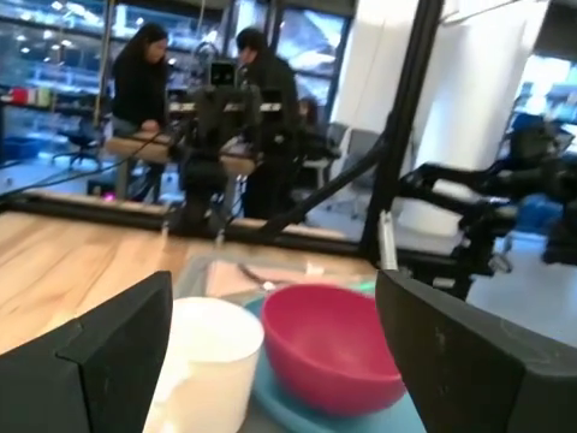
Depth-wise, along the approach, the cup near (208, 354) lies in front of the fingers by 137 mm.
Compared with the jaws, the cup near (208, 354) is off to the left.
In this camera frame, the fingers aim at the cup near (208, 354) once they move down.
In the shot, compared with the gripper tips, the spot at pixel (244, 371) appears lower.
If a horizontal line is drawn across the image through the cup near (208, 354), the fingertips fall above it.
